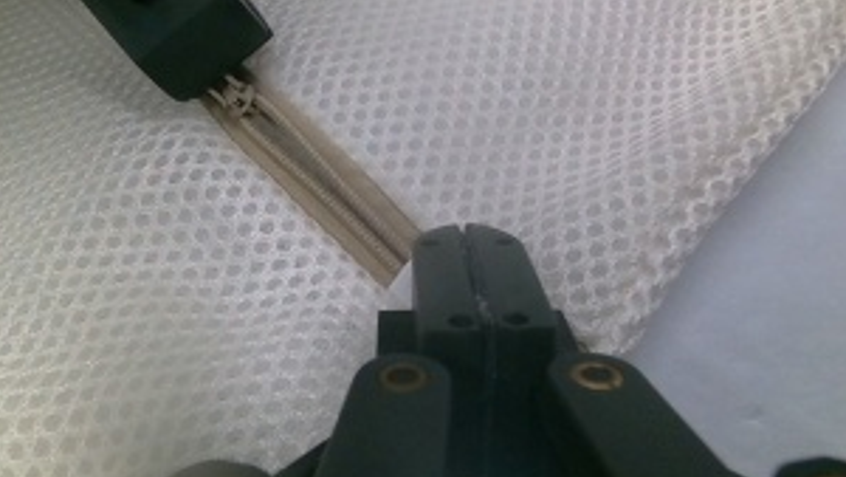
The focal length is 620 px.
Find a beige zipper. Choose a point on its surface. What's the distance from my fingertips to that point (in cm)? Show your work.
Where the fingertips would meet: pixel (456, 278), depth: about 11.2 cm
Beige zipper: pixel (274, 134), depth: about 11.5 cm
Forward = object depth - fingertip depth = 11.5 - 11.2 = 0.3 cm
Right of the fingertips: about -3.4 cm
Down from the fingertips: about -2.7 cm
Total distance = sqrt(forward^2 + right^2 + down^2) = sqrt(0.3^2 + (-3.4)^2 + (-2.7)^2) = 4.4 cm
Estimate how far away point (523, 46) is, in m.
0.128
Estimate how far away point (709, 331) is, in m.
0.111
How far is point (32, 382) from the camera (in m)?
0.092
